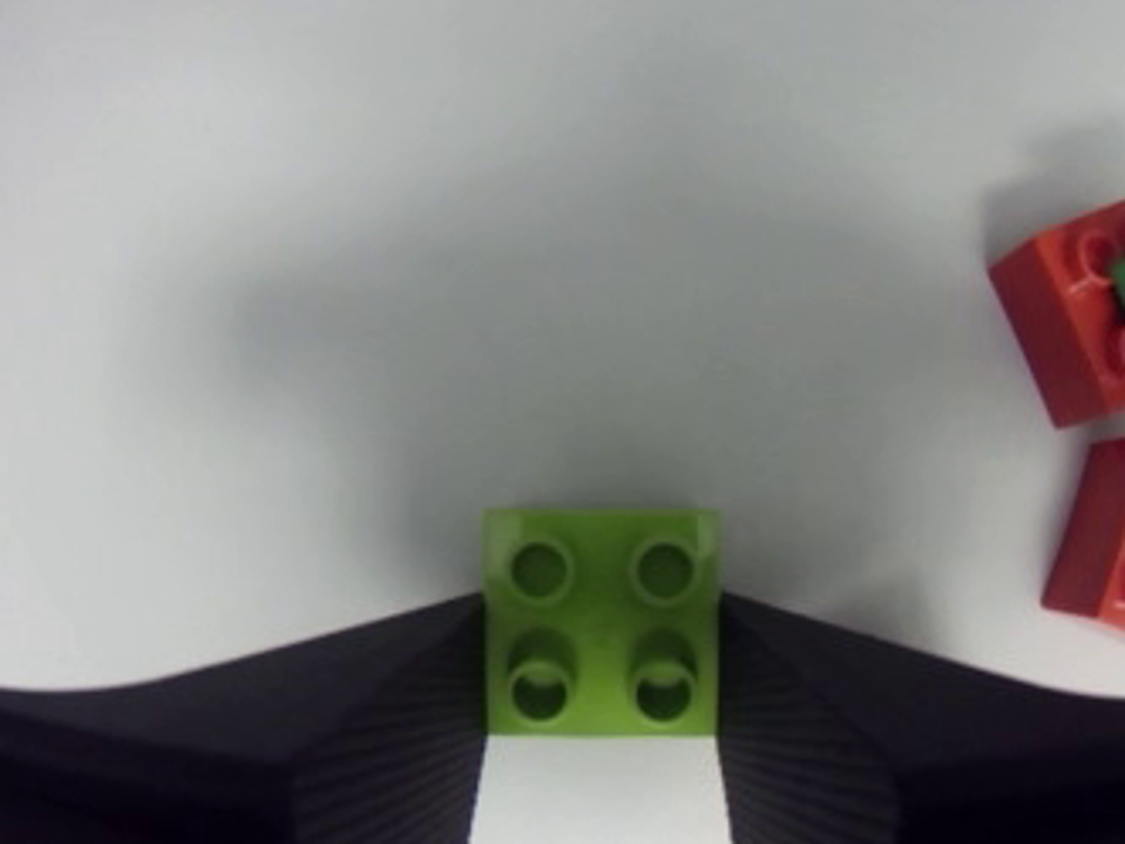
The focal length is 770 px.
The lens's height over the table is 4.8 inches.
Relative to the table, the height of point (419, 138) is 0.0 inches.
